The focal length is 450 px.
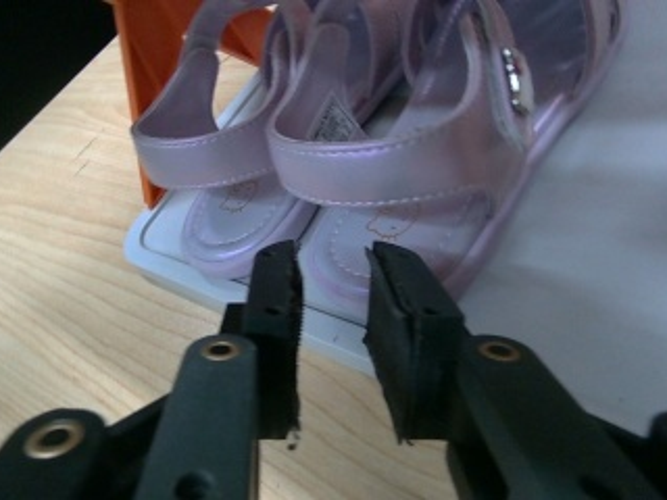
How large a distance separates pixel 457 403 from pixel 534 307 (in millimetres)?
65

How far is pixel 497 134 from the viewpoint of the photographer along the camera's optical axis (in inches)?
4.53

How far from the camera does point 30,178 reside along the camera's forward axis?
0.332 metres

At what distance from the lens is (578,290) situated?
0.407 feet

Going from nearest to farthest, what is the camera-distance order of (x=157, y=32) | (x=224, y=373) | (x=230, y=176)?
(x=224, y=373), (x=230, y=176), (x=157, y=32)

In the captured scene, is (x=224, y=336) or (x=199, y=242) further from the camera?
(x=199, y=242)

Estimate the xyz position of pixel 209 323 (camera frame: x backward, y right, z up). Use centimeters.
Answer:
(-17.4, -4.9, -2.9)

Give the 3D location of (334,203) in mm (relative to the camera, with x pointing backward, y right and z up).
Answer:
(-116, 0, 12)

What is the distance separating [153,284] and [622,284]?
175 millimetres

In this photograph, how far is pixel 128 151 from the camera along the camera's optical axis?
29.3 centimetres

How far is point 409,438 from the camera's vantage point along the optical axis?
0.079 m

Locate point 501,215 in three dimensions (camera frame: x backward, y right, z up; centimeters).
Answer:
(-14.3, 5.1, 1.0)

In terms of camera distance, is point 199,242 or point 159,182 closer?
point 159,182

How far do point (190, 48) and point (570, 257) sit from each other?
0.476 feet

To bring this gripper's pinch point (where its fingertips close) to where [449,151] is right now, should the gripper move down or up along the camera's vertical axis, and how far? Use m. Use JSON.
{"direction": "up", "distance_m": 0.029}

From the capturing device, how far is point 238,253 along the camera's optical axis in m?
0.157

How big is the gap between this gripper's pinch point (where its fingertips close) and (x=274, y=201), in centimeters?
6.1

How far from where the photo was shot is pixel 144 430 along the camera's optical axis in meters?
0.064

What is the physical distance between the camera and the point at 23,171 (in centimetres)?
34.4

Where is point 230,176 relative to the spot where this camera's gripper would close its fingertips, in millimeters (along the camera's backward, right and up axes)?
(-22, -30, 29)

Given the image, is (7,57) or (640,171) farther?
(7,57)

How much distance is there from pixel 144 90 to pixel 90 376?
0.129 meters

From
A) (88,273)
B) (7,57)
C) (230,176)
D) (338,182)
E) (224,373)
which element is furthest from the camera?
(7,57)

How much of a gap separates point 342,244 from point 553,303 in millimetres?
66

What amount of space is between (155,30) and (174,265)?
109 mm

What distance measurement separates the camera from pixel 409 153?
0.345 feet

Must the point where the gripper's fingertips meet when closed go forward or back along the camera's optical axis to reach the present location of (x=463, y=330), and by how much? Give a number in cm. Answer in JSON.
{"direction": "back", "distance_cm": 3.8}
